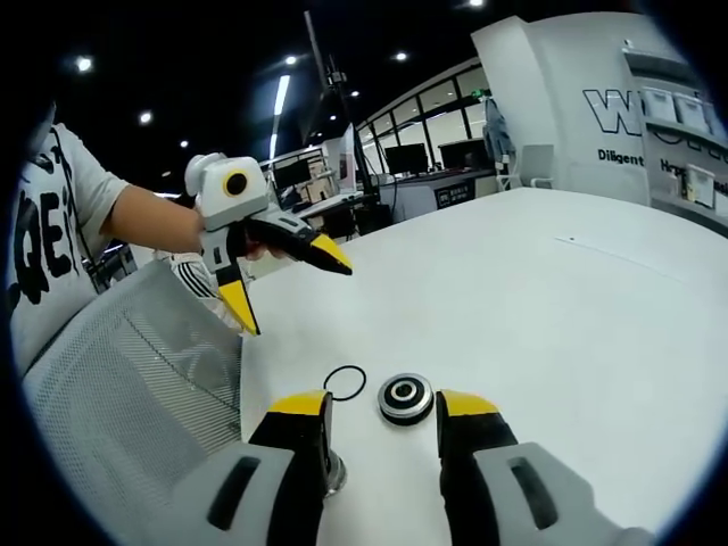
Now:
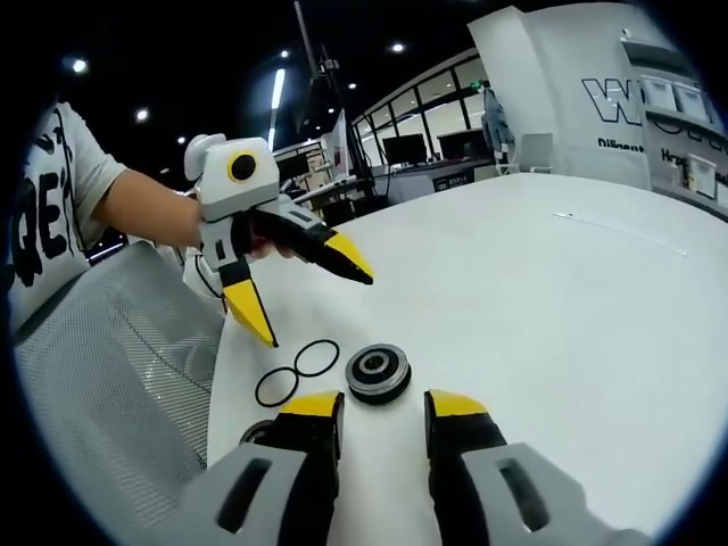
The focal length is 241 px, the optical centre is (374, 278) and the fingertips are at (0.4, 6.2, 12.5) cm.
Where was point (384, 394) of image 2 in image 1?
[412, 417]
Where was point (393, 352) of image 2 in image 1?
[419, 381]
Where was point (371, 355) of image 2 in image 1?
[401, 383]
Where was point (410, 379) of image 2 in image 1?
[433, 403]
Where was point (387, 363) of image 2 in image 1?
[415, 391]
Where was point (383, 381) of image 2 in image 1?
[412, 407]
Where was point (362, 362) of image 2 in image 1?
[393, 389]
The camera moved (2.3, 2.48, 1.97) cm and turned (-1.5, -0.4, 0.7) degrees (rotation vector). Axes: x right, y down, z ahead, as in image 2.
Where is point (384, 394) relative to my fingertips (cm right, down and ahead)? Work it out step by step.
In image 1: (412, 417)
Lens distortion: too large to triangulate
Depth by eye ≈ 13.2 cm
Right of the camera ≈ 0.6 cm
Down from the camera ≈ 6.9 cm
From the fingertips = (right, down, depth) - fingertips = (0.6, 6.9, 13.2) - (0.4, 6.2, 12.5) = (0.2, 0.7, 0.7) cm
If I closed now, would that point be between the fingertips? maybe
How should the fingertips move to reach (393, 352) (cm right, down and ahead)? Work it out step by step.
In image 1: (419, 381)
Lens distortion: too large to triangulate
Depth by eye ≈ 15.4 cm
Right of the camera = (x - centre x) × depth / focal length = (393 - 374) × 15.4 / 241 = 1.2 cm
Down from the camera = (y - centre y) × depth / focal length = (352 - 278) × 15.4 / 241 = 4.7 cm
From the fingertips = (right, down, depth) - fingertips = (1.2, 4.7, 15.4) - (0.4, 6.2, 12.5) = (0.8, -1.5, 2.9) cm
If I closed now, would that point be between the fingertips? no
